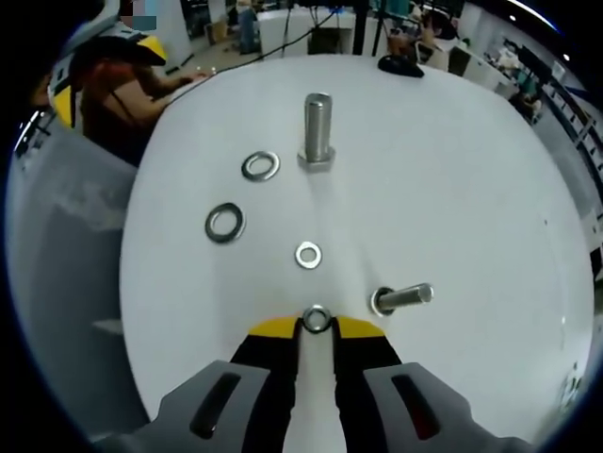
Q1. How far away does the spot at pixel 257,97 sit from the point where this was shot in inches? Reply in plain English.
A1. I'd estimate 9.0 inches.

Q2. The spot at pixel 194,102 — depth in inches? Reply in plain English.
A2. I'd say 9.5 inches.

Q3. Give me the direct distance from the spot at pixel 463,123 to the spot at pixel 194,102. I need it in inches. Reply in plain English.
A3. Around 17.6 inches, point to point.

